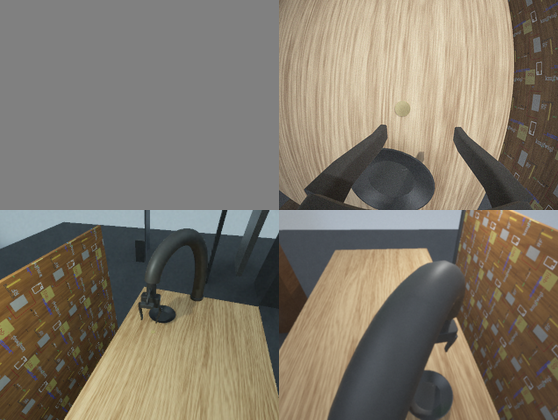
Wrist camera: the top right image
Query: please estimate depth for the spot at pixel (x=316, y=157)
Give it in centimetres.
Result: 23.0 cm
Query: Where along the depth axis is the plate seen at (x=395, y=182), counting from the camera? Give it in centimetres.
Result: 22.8 cm
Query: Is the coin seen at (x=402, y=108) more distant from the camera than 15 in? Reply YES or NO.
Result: NO
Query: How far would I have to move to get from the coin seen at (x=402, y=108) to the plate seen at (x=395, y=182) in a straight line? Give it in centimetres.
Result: 14.8 cm
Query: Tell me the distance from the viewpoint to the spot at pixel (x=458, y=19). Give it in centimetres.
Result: 19.2 cm
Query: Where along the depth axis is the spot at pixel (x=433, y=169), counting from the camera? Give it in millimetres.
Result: 228 mm
